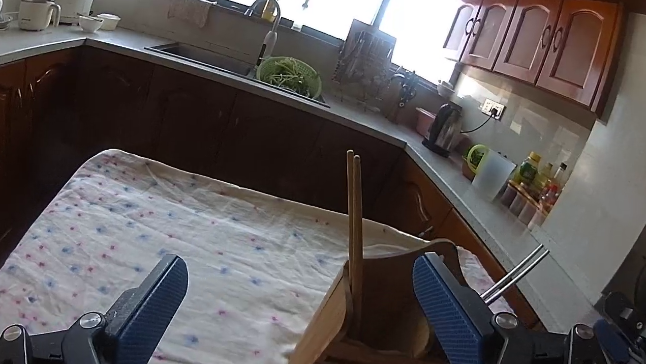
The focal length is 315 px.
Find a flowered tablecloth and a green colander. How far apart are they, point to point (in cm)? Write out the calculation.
Flowered tablecloth: at (150, 224), depth ≈ 38.4 cm
Green colander: at (290, 76), depth ≈ 139.1 cm
Gap across the image ≈ 52.6 cm
Depth gap = 139.1 − 38.4 = 100.7 cm
Distance = √(gap across the image² + depth gap²) = √(52.6² + 100.7²) = 113.6 cm
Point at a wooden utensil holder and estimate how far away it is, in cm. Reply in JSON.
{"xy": [379, 351], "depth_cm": 19.7}
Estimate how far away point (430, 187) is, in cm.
101.0
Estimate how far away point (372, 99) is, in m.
1.587
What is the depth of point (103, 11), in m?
1.421
